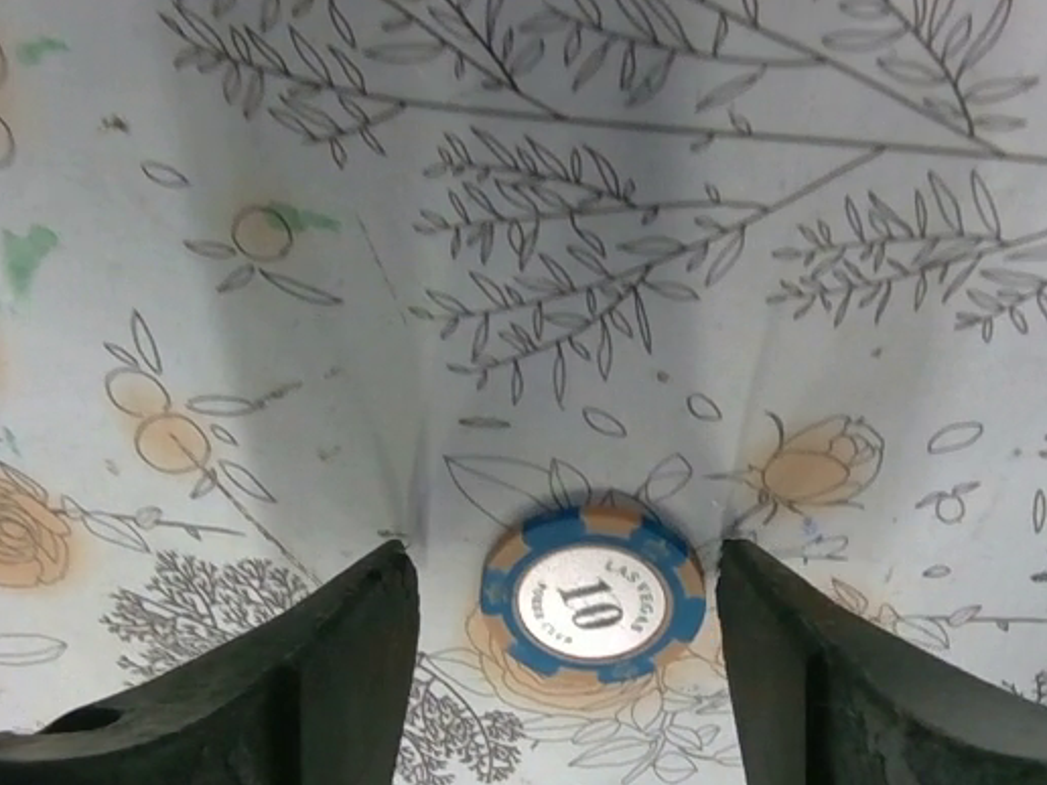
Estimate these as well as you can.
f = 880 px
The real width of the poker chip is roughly 4 centimetres.
